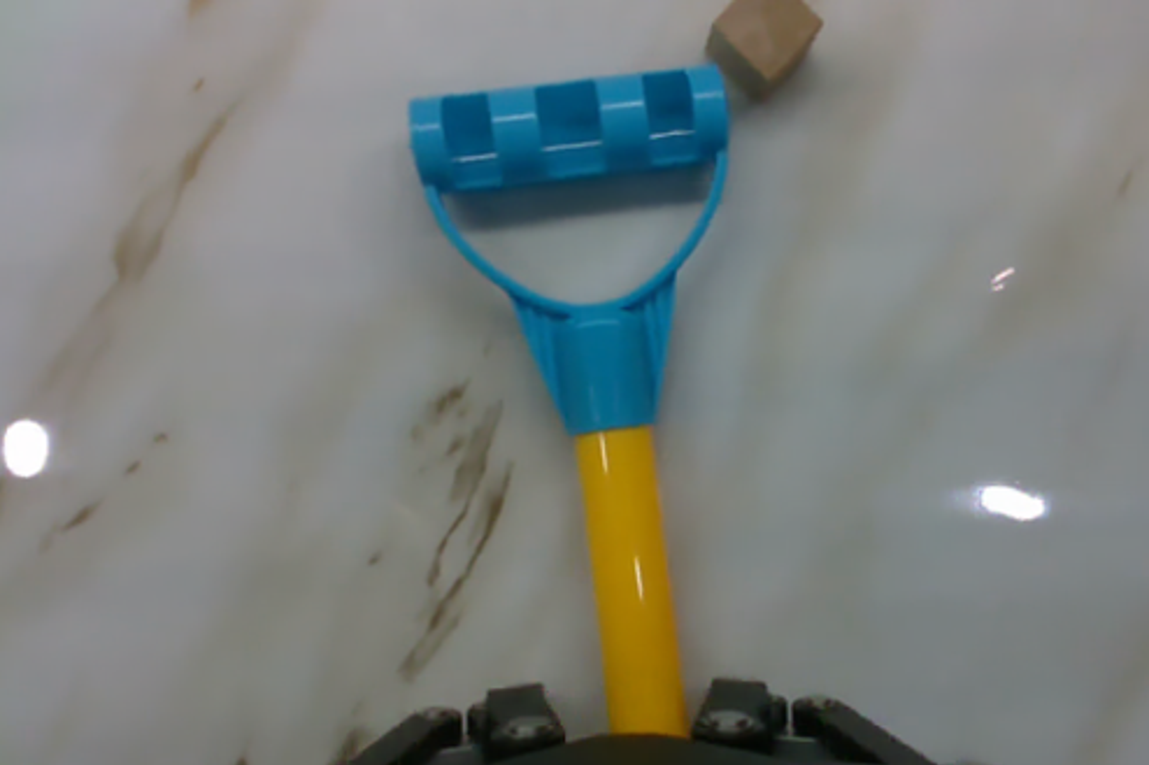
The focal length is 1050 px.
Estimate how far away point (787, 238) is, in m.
0.267
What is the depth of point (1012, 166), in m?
0.268
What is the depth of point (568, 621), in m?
0.263
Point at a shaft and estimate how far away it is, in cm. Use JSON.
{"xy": [633, 570], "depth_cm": 24.4}
